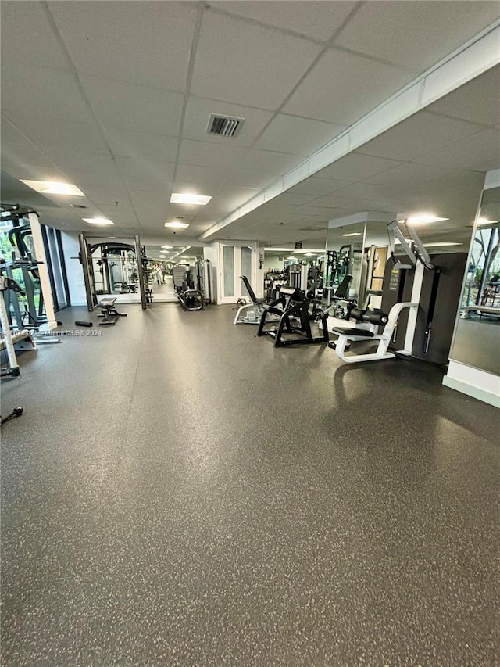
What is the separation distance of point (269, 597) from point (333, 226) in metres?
6.83

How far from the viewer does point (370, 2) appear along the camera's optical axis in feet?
4.34

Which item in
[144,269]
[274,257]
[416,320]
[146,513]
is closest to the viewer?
[146,513]

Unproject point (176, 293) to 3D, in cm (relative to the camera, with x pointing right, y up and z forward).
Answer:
(-302, 165, 1088)

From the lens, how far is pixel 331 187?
3.65 metres

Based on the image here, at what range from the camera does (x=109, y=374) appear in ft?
11.3

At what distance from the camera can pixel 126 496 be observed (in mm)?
1592

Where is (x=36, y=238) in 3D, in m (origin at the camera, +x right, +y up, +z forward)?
(-4.06, 1.81, 5.00)

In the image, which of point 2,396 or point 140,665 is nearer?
point 140,665

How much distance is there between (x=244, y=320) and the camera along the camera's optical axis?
692cm

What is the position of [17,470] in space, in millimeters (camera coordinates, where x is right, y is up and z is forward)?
(-1577, -928, 1785)

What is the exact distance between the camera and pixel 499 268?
296 centimetres

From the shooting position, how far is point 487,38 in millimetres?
1483

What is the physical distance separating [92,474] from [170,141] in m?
3.13

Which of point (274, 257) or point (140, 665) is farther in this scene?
point (274, 257)

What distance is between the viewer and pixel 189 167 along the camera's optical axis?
3.46 meters

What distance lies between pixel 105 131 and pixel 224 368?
2904 mm

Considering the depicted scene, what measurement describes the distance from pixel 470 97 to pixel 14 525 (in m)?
3.74

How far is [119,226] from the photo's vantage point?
348 inches

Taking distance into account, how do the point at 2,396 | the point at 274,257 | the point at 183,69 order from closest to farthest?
the point at 183,69, the point at 2,396, the point at 274,257

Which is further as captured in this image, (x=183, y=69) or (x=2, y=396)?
(x=2, y=396)

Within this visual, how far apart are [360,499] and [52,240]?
36.3 ft

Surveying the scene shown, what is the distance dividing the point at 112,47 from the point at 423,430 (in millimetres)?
3560
